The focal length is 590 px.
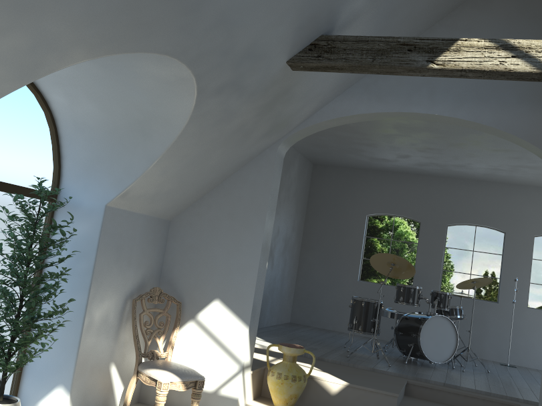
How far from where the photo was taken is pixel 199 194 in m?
5.91

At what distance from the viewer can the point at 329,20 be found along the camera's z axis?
438 centimetres

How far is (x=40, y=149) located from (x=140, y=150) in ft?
2.81

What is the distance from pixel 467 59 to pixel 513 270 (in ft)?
21.6

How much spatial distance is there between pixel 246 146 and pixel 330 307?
579cm

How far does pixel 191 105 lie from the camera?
4366 millimetres

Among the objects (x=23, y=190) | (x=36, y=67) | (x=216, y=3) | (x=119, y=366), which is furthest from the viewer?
(x=119, y=366)

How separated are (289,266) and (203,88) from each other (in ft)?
21.2

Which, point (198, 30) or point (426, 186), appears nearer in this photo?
point (198, 30)

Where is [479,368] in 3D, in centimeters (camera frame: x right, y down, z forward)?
(294, 234, 845)

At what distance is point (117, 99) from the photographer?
456 cm

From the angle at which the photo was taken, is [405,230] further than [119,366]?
Yes

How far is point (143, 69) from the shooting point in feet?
13.4

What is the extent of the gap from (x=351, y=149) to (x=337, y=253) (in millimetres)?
2299

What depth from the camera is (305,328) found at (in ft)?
33.2

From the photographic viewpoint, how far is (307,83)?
5098mm

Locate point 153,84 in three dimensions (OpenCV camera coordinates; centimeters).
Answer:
(-85, -86, 427)

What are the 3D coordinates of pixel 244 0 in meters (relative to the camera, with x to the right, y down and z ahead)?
(-0.16, -1.25, 3.61)

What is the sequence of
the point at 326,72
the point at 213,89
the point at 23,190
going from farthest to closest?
the point at 326,72, the point at 23,190, the point at 213,89

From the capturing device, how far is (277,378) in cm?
581

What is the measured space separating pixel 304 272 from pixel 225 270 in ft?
17.0

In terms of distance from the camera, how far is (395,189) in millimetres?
10562

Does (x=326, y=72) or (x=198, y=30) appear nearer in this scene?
(x=198, y=30)
